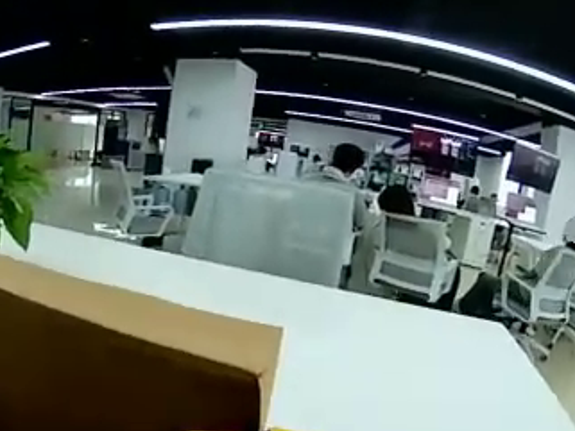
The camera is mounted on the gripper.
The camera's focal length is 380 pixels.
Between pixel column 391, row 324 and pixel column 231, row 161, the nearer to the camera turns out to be pixel column 391, row 324.
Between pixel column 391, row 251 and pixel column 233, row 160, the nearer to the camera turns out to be pixel column 391, row 251.
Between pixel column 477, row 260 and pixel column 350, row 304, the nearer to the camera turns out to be pixel column 350, row 304.
